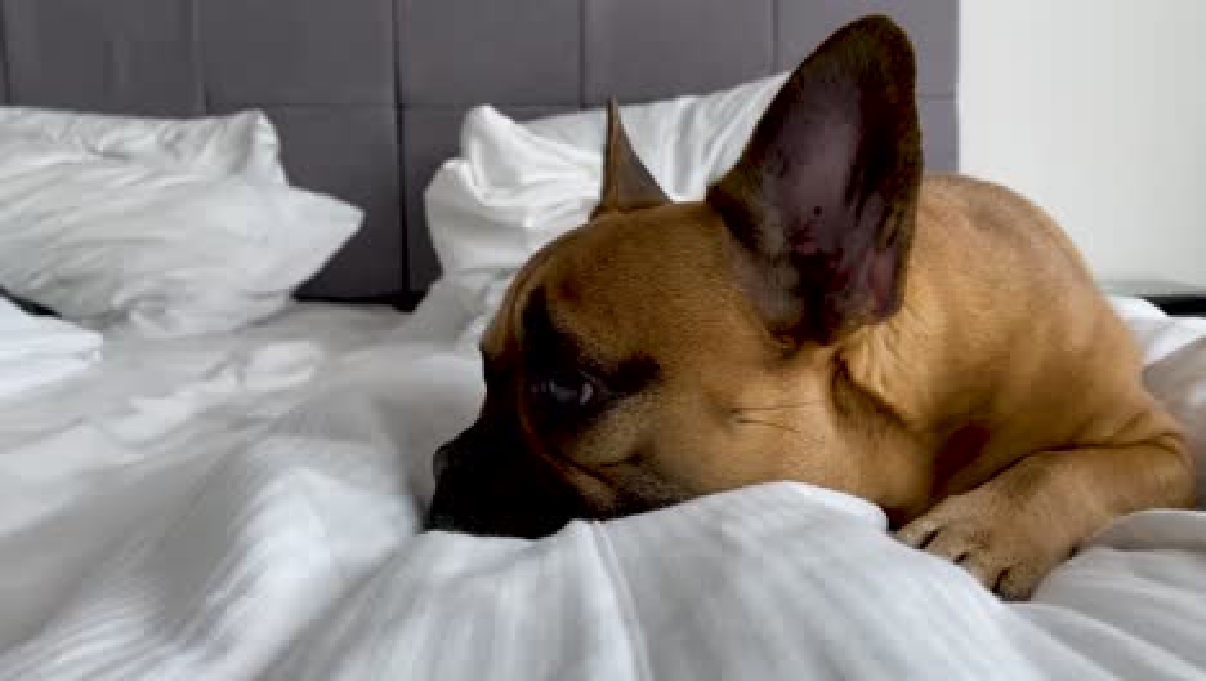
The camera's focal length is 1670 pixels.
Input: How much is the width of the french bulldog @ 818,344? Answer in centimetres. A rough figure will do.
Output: 23 cm
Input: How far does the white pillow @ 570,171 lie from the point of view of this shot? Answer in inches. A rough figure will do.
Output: 63 in
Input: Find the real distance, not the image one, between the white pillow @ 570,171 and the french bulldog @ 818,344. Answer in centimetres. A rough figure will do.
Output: 80 cm
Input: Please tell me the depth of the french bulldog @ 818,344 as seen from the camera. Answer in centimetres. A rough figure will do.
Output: 84 cm
